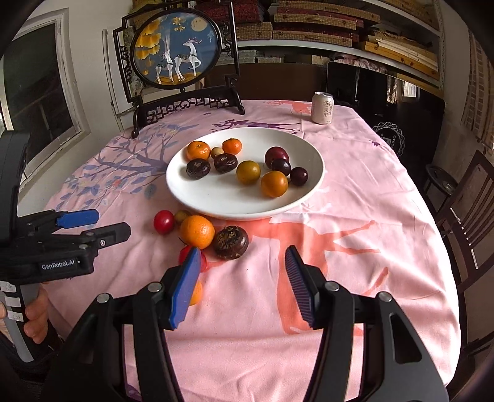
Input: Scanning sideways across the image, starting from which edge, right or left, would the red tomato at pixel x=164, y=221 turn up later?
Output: Right.
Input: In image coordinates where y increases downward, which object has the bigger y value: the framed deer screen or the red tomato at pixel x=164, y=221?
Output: The red tomato.
